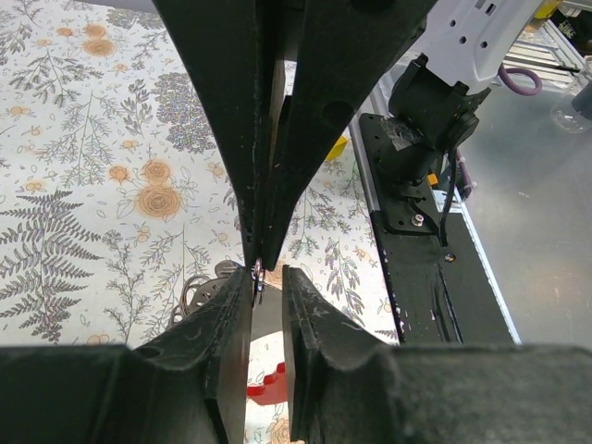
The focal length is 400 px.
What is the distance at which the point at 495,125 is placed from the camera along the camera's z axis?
644 millimetres

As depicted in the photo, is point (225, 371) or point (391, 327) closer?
point (225, 371)

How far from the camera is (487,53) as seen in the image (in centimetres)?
35.9

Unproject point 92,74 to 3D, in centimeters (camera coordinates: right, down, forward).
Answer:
(-26.1, -18.8, 49.3)

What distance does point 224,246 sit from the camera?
39.2 cm

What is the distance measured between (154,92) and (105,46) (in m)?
0.114

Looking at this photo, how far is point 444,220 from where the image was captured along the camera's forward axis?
0.425 m

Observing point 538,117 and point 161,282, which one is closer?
point 161,282

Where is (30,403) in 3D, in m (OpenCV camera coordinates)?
(-0.020, 0.014, 0.029)

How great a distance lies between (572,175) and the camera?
61.3 centimetres

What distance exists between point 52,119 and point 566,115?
2.523 ft

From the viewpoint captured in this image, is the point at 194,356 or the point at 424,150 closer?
the point at 194,356

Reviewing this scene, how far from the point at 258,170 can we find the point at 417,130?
0.356m

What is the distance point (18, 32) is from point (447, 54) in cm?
53.4

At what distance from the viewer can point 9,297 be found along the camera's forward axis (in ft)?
1.023

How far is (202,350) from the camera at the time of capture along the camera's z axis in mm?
71

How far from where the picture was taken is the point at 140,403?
0.038 meters
